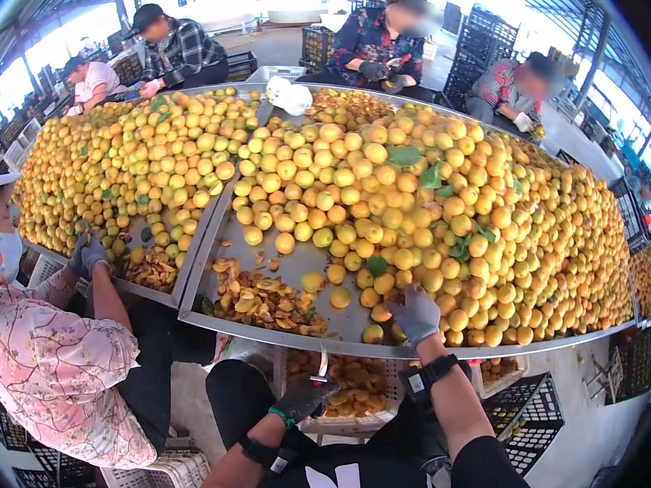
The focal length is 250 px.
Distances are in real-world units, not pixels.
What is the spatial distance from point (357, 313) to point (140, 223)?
2.171 ft

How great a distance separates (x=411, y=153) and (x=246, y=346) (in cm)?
79.1

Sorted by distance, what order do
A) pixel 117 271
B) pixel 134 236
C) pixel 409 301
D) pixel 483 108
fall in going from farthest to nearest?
1. pixel 483 108
2. pixel 134 236
3. pixel 117 271
4. pixel 409 301

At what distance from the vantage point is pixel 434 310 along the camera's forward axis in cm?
43.1

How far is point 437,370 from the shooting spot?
1.148ft

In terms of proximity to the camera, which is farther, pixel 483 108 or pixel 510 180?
pixel 483 108

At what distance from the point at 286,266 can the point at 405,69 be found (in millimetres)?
1083

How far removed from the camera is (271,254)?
0.605 meters

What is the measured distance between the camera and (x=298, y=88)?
32.64 inches

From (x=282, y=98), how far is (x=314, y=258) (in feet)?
2.030

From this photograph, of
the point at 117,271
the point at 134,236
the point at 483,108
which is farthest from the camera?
the point at 483,108

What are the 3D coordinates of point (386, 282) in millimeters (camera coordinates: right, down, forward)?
(128, 81, 512)

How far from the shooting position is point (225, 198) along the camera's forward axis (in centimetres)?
59.2

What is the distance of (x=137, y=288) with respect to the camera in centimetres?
45.0

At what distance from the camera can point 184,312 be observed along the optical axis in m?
0.454

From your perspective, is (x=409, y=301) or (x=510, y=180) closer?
(x=409, y=301)

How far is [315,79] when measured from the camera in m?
1.034

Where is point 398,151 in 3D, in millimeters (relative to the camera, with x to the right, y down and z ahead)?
(174, -218, 548)

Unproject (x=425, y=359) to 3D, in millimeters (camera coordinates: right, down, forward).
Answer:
(176, 199, 378)

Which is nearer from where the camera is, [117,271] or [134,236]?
[117,271]

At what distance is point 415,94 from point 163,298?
1293mm

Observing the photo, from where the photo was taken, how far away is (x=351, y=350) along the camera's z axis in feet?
1.498

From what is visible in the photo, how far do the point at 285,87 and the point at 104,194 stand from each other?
2.517 ft
